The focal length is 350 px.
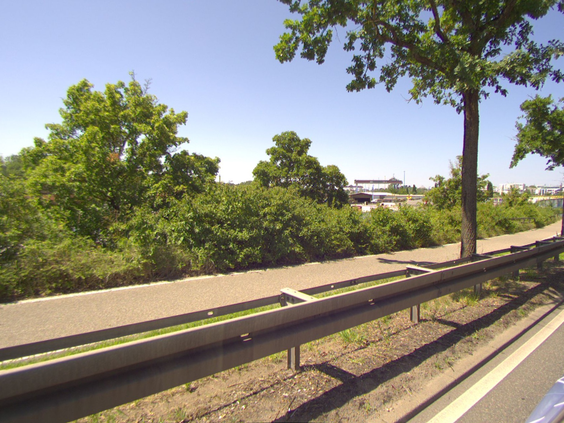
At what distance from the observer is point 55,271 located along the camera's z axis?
4.96 meters

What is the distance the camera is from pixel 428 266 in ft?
25.9

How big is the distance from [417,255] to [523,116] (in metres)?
12.0

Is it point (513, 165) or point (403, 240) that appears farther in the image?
point (513, 165)

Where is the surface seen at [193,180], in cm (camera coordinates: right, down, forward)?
(-202, -69, 805)

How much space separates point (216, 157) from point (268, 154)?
763 centimetres

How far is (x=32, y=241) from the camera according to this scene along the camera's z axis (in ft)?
16.5

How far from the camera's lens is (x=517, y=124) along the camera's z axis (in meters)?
15.5

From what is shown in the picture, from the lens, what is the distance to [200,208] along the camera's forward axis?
680cm

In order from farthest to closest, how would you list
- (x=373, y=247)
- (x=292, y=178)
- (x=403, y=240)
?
(x=292, y=178) → (x=403, y=240) → (x=373, y=247)

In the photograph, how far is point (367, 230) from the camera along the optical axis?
9.76 meters

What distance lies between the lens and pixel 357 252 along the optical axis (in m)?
9.32

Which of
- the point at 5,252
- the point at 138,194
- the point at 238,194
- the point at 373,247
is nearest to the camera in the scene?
the point at 5,252

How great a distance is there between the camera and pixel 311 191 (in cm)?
1796

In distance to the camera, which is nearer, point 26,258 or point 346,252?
point 26,258

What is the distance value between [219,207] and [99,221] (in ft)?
8.24

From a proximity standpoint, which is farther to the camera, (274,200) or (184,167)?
(184,167)

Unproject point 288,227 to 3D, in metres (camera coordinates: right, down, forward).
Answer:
(0.17, 0.39, 9.13)

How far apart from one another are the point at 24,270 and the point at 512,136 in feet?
64.6

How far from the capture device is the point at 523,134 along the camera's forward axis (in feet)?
50.8

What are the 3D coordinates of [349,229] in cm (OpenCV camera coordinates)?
(178, 45, 915)

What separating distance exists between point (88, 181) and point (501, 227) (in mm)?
19366

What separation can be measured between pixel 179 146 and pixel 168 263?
3.42 m
